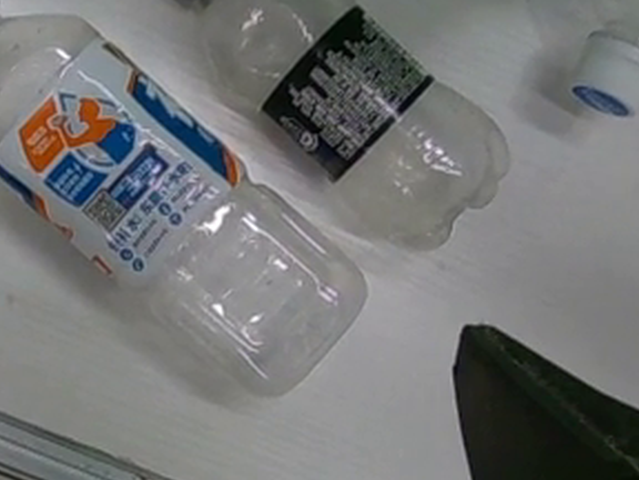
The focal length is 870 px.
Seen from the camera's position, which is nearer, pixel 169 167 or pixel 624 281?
pixel 169 167

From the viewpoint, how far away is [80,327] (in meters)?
0.360

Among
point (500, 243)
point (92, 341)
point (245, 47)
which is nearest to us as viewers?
point (245, 47)

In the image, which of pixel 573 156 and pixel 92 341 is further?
pixel 573 156

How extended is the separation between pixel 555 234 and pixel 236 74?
16.3 centimetres

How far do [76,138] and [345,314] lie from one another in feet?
0.374

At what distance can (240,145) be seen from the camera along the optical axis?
367 mm

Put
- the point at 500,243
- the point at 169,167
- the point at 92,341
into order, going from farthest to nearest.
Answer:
the point at 500,243 > the point at 92,341 > the point at 169,167

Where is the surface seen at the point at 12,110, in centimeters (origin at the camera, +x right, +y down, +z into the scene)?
(-10.6, -4.5, 29.2)

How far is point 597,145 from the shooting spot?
0.397 m

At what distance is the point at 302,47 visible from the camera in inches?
12.43

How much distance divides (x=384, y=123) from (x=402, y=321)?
0.105 metres

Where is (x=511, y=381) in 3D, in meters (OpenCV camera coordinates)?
(0.026, 0.019, 0.120)

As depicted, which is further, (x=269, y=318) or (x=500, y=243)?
(x=500, y=243)

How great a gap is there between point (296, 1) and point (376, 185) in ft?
0.240

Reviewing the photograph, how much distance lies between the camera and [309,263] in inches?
12.40

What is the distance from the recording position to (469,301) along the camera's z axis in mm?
392

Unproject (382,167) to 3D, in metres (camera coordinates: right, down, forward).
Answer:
(0.023, -0.026, 0.323)

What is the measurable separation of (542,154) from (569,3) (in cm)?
6.6

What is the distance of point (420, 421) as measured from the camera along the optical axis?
1.283 ft

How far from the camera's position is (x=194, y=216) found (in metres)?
0.303

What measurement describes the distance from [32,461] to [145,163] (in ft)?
0.485

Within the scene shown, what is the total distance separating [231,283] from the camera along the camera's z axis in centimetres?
30.7
